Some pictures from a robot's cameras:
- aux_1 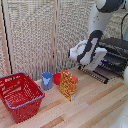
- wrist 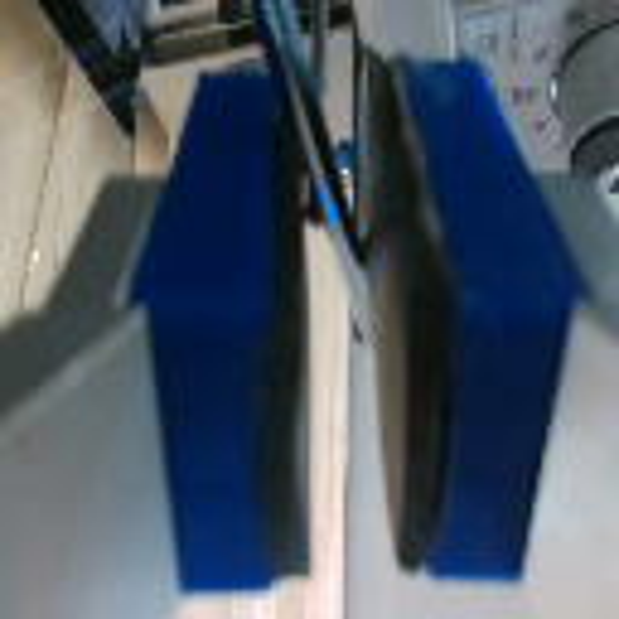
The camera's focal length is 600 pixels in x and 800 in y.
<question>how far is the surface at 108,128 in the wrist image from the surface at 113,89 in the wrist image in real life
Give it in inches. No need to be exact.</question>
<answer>1</answer>
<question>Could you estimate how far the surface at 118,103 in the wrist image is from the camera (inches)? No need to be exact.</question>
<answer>8</answer>
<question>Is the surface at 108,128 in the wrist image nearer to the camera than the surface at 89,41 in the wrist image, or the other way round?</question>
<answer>surface at 89,41 in the wrist image</answer>
